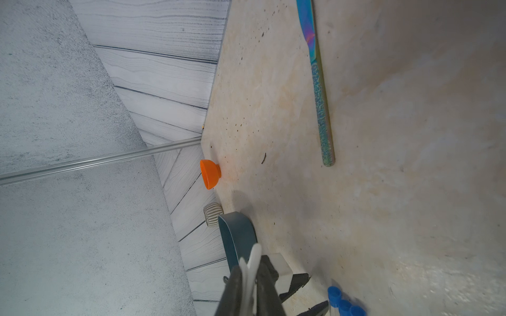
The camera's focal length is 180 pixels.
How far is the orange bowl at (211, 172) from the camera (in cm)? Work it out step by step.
Real size: about 9.0 cm
Opposite edges: (208, 160), (214, 186)
Apparent size = sqrt((214 - 208)^2 + (186 - 160)^2) = 27 px
Depth = focal length * real size / apparent size = 180 * 9.0 / 27 = 60.0 cm
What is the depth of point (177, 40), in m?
0.388
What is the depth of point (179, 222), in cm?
79.9
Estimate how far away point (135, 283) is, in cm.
70.2
